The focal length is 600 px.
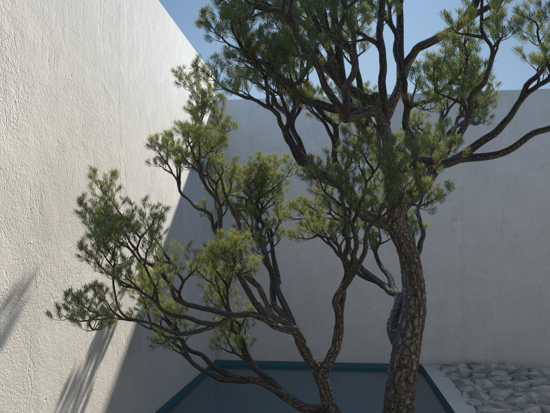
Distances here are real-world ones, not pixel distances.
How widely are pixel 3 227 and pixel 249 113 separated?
4293 millimetres

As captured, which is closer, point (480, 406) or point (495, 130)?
point (495, 130)

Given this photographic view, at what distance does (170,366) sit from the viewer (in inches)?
183

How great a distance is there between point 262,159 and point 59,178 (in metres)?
1.46

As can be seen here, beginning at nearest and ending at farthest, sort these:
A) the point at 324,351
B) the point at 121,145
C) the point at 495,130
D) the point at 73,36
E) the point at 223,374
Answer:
the point at 495,130 → the point at 73,36 → the point at 223,374 → the point at 121,145 → the point at 324,351

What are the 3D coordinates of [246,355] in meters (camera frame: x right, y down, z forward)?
(-0.17, 0.89, 3.56)

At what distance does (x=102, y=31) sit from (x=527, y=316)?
4.78 metres

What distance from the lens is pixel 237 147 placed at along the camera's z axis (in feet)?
21.2

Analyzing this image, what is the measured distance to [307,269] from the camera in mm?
6285

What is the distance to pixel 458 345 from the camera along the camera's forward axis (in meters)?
6.06

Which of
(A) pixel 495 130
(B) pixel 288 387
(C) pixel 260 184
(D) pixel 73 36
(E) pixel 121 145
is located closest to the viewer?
(A) pixel 495 130

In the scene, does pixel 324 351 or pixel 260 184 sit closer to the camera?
pixel 260 184

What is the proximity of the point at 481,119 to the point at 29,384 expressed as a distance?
10.4 feet

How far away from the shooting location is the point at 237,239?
8.93 feet

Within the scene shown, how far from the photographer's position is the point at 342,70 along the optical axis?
301 centimetres

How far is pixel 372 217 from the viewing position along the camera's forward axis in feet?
11.0

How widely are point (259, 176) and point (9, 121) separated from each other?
67.2 inches

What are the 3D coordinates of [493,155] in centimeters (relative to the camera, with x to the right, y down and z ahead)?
(93, -21, 264)

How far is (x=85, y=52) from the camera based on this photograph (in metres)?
3.25

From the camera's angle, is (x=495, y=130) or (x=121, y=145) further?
(x=121, y=145)

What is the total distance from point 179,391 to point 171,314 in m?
2.38

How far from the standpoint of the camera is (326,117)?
10.8ft

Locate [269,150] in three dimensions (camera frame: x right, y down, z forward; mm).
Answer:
(-59, -578, 6419)
